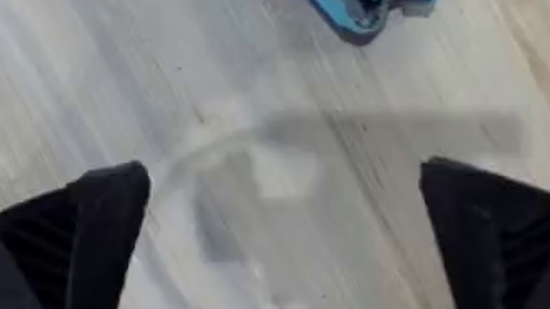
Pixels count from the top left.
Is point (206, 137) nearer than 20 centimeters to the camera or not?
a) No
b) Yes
a
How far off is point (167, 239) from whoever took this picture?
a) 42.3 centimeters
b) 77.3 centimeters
a
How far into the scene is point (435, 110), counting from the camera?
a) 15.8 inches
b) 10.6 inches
a
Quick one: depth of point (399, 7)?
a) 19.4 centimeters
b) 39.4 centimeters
b
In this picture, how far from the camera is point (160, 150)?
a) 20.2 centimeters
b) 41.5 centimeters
b
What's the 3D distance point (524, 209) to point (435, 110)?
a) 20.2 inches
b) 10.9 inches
b
